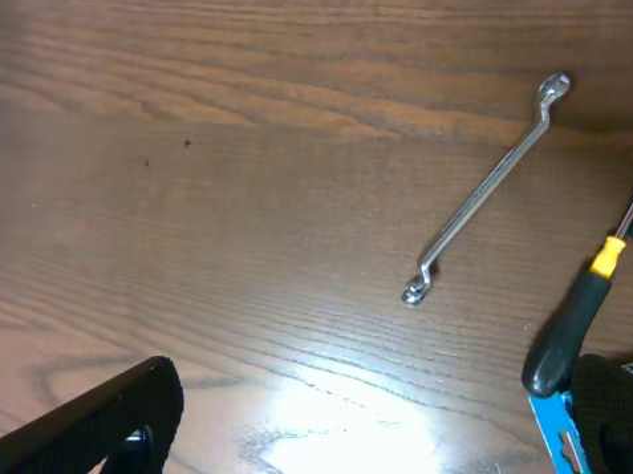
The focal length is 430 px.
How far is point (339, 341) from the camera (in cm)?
28.4
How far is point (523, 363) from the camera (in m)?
0.26
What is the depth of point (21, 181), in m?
0.36
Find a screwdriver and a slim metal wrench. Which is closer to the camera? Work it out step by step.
Screwdriver: at (584, 308), depth ≈ 23.8 cm
Slim metal wrench: at (486, 193), depth ≈ 26.7 cm
Depths: 23.8 < 26.7
Answer: screwdriver
